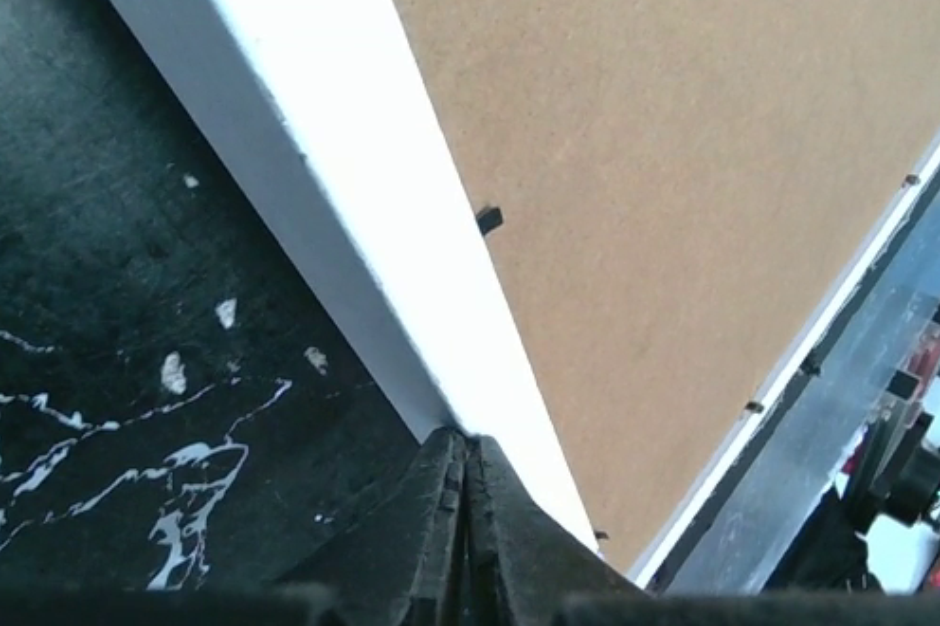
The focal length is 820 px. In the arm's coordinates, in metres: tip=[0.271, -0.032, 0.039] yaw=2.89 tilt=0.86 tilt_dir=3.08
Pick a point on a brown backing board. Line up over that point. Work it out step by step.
Brown backing board: pixel (705, 50)
Where the gripper would land: (377, 388)
Offset right in the picture ≈ 0.077 m
Offset up in the picture ≈ 0.049 m
Picture right, in the arm's axes = (cos(yaw), sin(yaw)) = (cos(2.89), sin(2.89)) = (-0.969, 0.249)
Picture up, in the arm's axes = (-sin(yaw), cos(yaw)) = (-0.249, -0.969)
Move = offset right * picture right + offset up * picture up = 0.077 * (-0.969, 0.249) + 0.049 * (-0.249, -0.969) = (-0.087, -0.028) m
Target = tip + move = (0.271, -0.032) + (-0.087, -0.028) = (0.184, -0.060) m
Distance to move = sqrt((-0.087)^2 + (-0.028)^2) = 0.091 m
Lined up before moving (within 0.02 m)? 0.091 >= 0.02, so no
